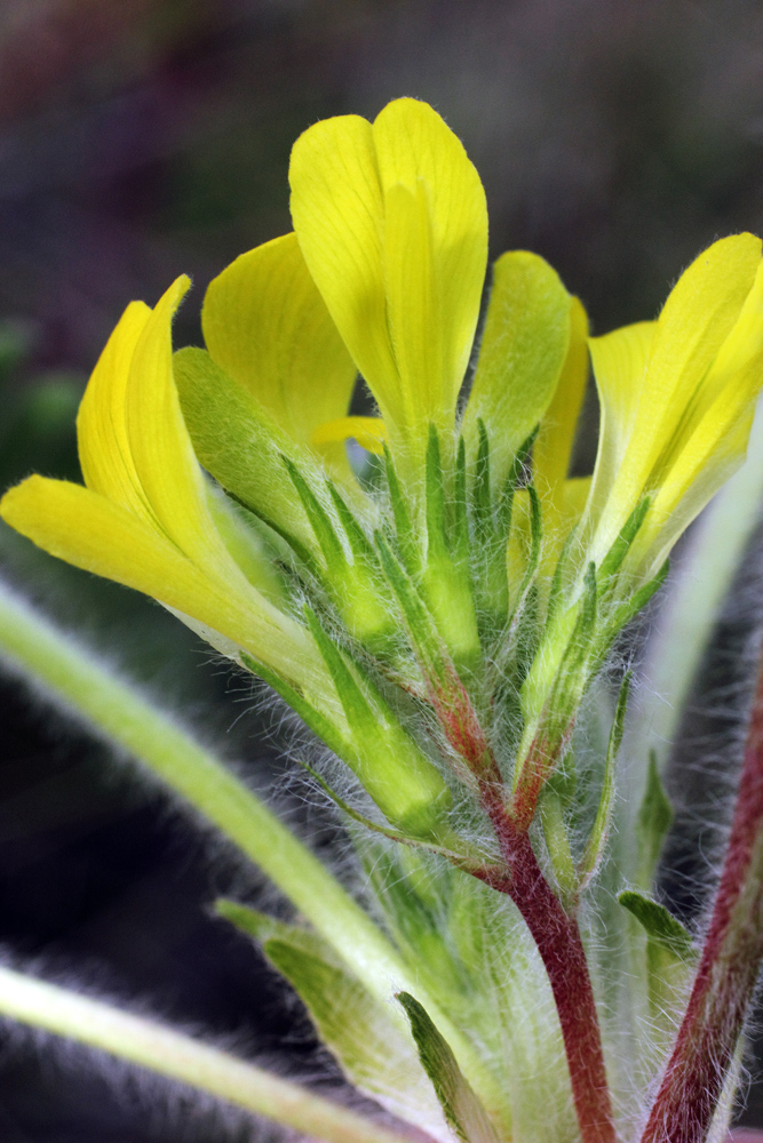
Input: What is the direct line distance between the narrow green leaflet at (347, 1017) and the green sepal at (448, 569) in inches? Leave out the unit.
Output: 0.9
Input: From the camera, how far is the green sepal at (448, 569) in inches? Leave out the unit.
Output: 2.3
Input: i need the depth for the narrow green leaflet at (347, 1017)
In inches, please. Leave out the unit.
Output: 2.7
Input: Looking at this photo, what's the depth of the spot at pixel (542, 330) in inches? Leave out the unit.
Output: 2.5
Input: Let me know the depth of the spot at pixel (756, 895). In inches, please. Leave out the unit.
Output: 2.0
Input: Estimate the true distance between the spot at pixel (383, 769) and the spot at pixel (756, 895). In inches, please. Leave out the unit.
Output: 0.5
Input: What distance separates the spot at pixel (407, 606) from the camera in inches? Leave out the unit.
Output: 2.2
